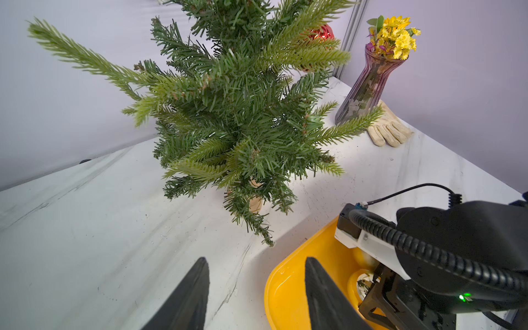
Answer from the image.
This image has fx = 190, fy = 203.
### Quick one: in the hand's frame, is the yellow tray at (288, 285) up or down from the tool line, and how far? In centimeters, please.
down by 24.0 cm

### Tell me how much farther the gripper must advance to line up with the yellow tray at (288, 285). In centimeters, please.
13.7 cm

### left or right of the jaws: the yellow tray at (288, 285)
right

